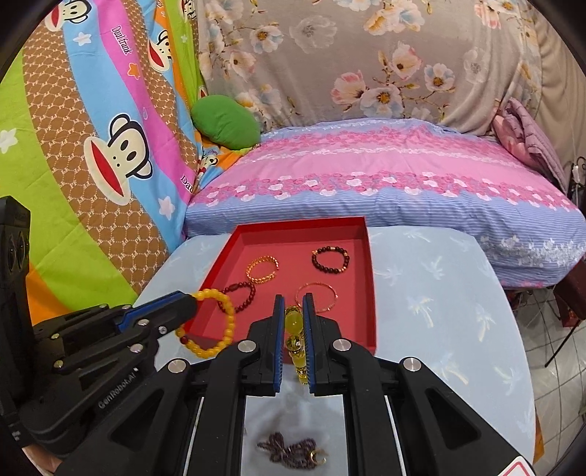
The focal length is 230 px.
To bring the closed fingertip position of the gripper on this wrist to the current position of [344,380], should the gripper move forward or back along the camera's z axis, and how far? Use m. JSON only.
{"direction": "back", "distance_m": 0.068}

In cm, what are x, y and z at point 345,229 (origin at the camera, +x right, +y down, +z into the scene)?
(8.9, -3.0, 39.0)

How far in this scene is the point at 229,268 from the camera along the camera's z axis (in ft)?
1.272

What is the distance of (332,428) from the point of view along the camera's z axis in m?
0.175

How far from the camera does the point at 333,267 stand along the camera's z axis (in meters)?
0.359

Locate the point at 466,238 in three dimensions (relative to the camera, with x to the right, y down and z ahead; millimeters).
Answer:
(326, -16, 339)

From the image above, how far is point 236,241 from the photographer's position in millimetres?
420

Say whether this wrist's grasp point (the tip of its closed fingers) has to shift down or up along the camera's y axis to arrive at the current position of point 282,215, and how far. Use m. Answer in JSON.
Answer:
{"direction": "up", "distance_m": 0.105}

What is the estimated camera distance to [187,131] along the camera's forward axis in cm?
66.7

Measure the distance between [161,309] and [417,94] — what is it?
123.2 centimetres

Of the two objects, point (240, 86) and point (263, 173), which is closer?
point (263, 173)

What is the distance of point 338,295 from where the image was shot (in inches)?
12.31

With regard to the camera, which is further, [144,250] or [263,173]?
[263,173]

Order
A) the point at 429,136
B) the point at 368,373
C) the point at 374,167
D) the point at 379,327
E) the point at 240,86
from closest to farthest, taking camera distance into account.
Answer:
the point at 368,373 → the point at 379,327 → the point at 374,167 → the point at 429,136 → the point at 240,86

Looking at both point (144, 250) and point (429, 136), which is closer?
point (144, 250)

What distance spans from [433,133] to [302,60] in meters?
0.692

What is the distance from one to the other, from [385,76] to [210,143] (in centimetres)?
85.9

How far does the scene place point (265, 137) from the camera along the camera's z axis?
3.421 feet

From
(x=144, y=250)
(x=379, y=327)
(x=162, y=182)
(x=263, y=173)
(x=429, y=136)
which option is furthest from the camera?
(x=429, y=136)

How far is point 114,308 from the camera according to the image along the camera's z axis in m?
0.119

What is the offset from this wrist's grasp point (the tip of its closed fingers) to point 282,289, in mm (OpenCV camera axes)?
(-19, 29, 216)

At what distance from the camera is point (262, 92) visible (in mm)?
957

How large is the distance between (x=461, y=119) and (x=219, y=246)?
1202 millimetres

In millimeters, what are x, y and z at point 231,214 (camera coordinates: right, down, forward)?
(-151, -78, 526)

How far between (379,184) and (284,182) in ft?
0.796

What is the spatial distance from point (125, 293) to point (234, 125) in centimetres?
78.0

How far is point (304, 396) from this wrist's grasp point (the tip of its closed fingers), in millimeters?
153
